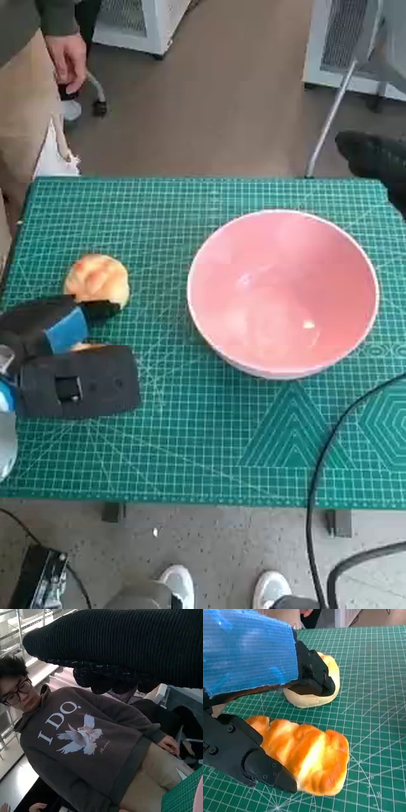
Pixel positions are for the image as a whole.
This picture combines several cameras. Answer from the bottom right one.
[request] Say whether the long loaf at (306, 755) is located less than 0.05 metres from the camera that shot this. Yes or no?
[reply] no
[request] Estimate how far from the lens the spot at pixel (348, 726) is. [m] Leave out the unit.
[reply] 0.19
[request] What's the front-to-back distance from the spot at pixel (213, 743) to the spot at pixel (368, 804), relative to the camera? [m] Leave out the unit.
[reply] 0.07
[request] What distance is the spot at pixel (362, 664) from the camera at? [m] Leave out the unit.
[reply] 0.26
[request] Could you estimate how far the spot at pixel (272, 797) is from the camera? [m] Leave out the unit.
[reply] 0.15
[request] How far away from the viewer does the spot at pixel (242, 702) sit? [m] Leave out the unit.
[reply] 0.24
